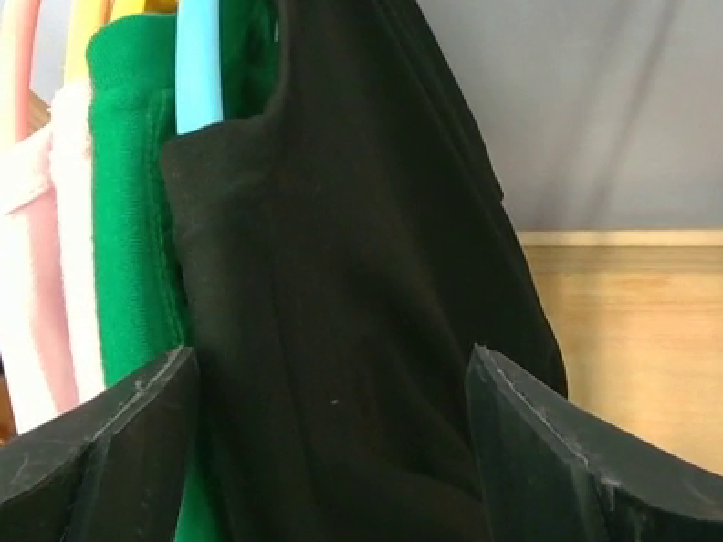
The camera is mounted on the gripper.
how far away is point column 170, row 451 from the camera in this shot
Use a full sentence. The camera is separated from point column 170, row 451 by 12.6 cm.
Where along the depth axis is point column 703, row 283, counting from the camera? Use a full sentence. The camera sees point column 703, row 283 at a depth of 61.1 cm.
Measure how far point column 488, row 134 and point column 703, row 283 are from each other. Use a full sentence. The direct distance between point column 488, row 134 and point column 703, row 283 works out to 22.6 cm.
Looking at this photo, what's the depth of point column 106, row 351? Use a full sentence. From the lens, point column 106, row 351 is about 16.0 cm away.
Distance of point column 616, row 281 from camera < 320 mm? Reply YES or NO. NO
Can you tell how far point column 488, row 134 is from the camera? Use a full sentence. From where the picture was taken, point column 488, row 134 is about 57.5 cm away.
